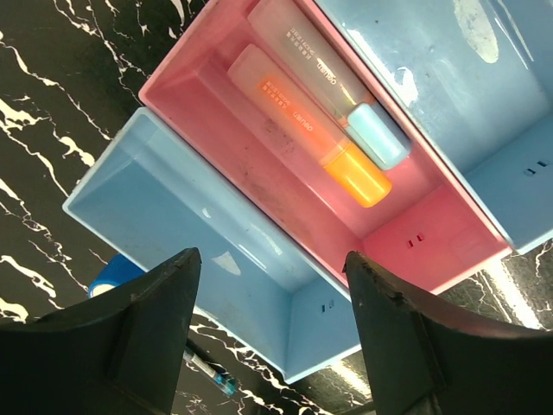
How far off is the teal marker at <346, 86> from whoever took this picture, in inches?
approximately 7.2 in
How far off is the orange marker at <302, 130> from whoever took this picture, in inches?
approximately 7.6 in
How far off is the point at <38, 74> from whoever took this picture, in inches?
approximately 8.1 in
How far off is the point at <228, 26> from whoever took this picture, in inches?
approximately 7.0 in
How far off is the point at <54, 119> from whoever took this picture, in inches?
approximately 8.6 in
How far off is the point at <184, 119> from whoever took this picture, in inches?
approximately 6.0 in
